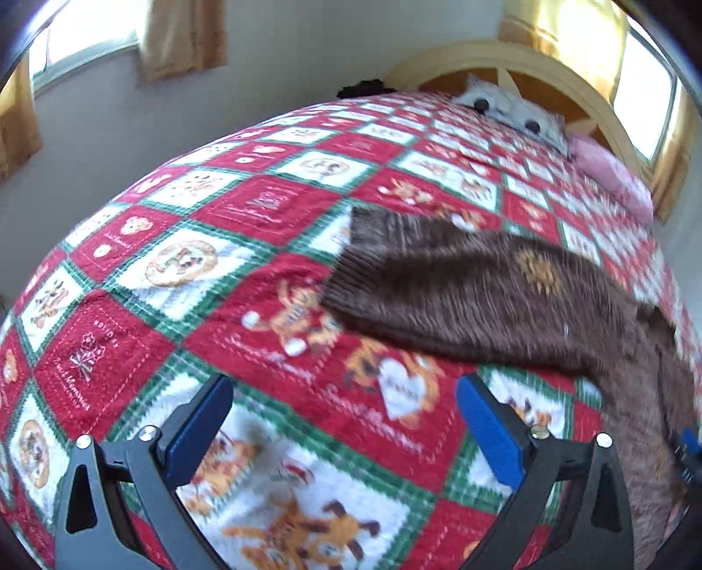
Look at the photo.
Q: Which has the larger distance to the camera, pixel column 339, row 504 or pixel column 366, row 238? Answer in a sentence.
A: The more distant is pixel column 366, row 238.
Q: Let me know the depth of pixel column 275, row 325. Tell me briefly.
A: Approximately 14.6 centimetres.
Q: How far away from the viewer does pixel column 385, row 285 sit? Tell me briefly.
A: 16.2 centimetres, roughly.
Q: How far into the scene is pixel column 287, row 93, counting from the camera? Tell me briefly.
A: Around 121.4 centimetres.
